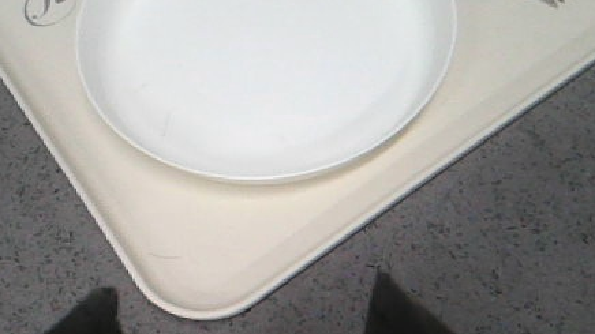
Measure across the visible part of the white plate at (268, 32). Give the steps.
Physical span ≈ 18.1 cm
Edge pixels: (78, 34), (455, 34)
Span in the image = 455 − 78 = 377 px
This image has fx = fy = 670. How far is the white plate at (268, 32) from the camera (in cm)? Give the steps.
Depth = focal length × physical span / span in the image = 670 × 18.1 / 377 = 32.2 cm
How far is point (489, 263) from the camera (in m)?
0.27
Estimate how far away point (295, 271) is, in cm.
27.3
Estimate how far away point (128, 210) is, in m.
0.30
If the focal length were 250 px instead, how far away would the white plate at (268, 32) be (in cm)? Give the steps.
Depth = focal length × physical span / span in the image = 250 × 18.1 / 377 = 12.0 cm
